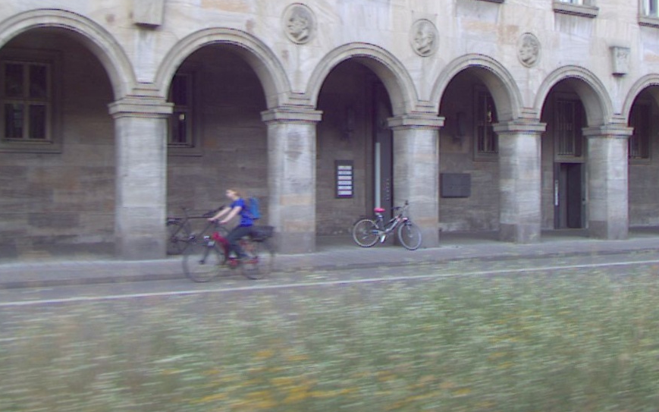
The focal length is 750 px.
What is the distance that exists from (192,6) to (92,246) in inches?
217

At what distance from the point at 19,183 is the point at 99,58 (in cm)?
355

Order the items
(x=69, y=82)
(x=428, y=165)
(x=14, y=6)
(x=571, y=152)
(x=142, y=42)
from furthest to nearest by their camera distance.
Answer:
(x=571, y=152), (x=428, y=165), (x=69, y=82), (x=142, y=42), (x=14, y=6)

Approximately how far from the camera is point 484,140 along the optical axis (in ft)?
89.8

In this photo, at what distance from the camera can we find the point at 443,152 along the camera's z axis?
23905 mm

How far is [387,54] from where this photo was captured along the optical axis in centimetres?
1847

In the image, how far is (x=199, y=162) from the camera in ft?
64.6

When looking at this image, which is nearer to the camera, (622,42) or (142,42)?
(142,42)

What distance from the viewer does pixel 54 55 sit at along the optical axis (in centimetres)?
1765

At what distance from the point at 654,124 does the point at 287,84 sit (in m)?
18.2

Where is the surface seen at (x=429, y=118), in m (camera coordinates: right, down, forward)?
(2.54, -2.15, 19.15)

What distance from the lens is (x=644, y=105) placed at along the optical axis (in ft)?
94.8

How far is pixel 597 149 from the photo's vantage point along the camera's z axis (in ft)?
74.8

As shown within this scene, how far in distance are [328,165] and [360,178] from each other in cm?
119

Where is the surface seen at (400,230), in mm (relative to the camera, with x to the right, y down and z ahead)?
(1800, 578, 19094)

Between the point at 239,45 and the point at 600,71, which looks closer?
the point at 239,45

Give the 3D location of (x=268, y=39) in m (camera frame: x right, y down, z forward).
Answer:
(-1.39, -3.64, 16.79)

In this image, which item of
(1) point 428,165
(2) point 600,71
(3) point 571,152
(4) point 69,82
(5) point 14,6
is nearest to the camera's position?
(5) point 14,6

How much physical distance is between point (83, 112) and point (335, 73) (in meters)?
7.43

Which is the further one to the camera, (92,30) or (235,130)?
(235,130)

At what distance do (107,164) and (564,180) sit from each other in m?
16.8

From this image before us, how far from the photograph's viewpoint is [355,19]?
707 inches

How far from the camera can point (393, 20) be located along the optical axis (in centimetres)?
1856
